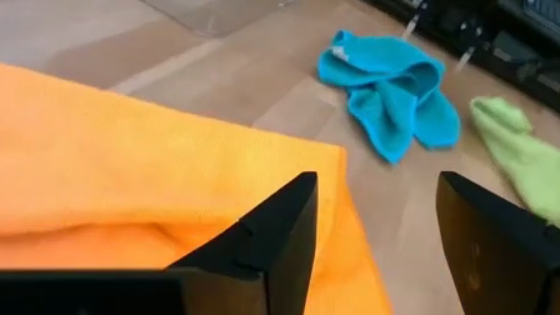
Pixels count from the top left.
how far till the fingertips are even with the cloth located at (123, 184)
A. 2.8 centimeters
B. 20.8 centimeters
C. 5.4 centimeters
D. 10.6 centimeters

D

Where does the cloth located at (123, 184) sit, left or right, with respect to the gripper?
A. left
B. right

A

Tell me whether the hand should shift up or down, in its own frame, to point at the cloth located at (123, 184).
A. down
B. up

A

